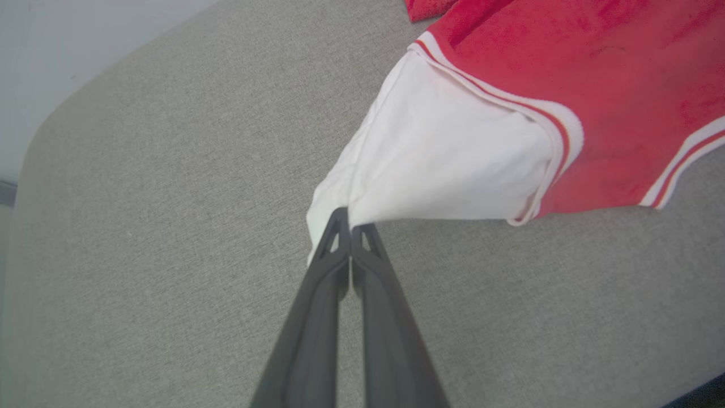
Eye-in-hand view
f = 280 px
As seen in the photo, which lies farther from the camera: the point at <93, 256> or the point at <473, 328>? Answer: point at <93, 256>
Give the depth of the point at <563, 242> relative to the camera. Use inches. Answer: 6.5
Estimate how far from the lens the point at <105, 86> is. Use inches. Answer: 12.6
